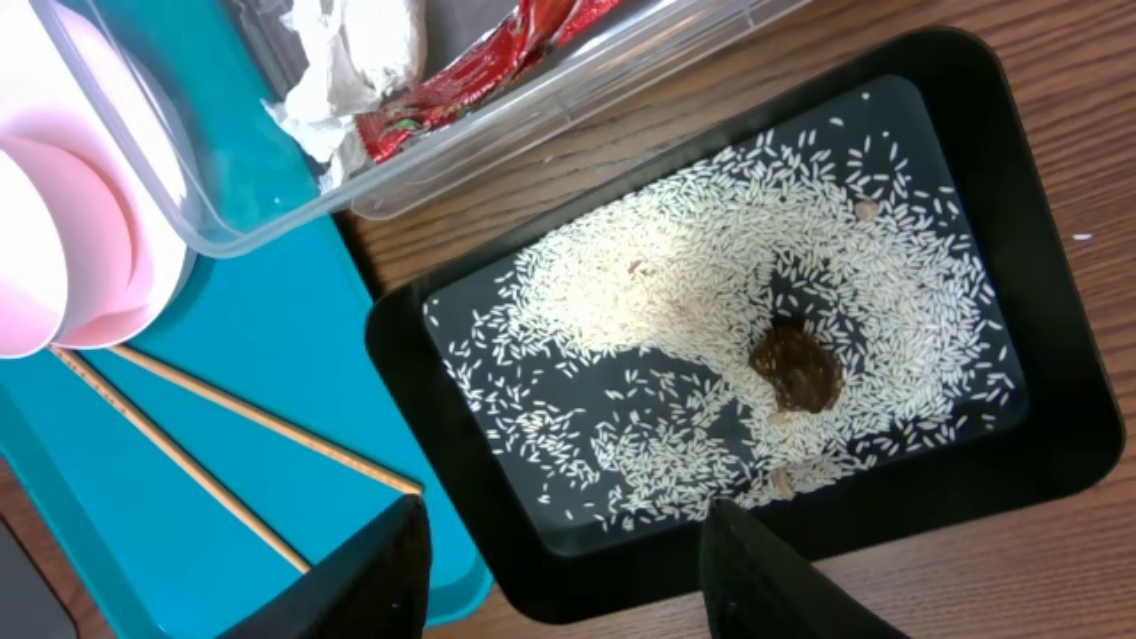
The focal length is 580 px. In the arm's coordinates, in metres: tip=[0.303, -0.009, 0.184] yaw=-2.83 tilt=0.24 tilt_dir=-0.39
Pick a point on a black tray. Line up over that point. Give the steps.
Black tray: at (1023, 467)
Going straight down, the gripper lands at: (639, 285)
Offset right in the image ≈ 0.172 m
Offset up in the image ≈ -0.071 m
Image right, in the arm's axes = (cos(yaw), sin(yaw)) = (cos(-2.83), sin(-2.83)) = (-0.952, -0.307)
Image up, in the arm's axes = (-sin(yaw), cos(yaw)) = (0.307, -0.952)
Move = offset right · image right + offset up · image up = 0.172 · (-0.952, -0.307) + (-0.071) · (0.307, -0.952) = (-0.186, 0.015) m
Goal = tip + move = (0.303, -0.009) + (-0.186, 0.015) = (0.117, 0.006) m
Distance to move = √((-0.186)² + 0.015²) = 0.187 m
Lined up before the move (within 0.02 m)? 0.187 ≥ 0.02, so no
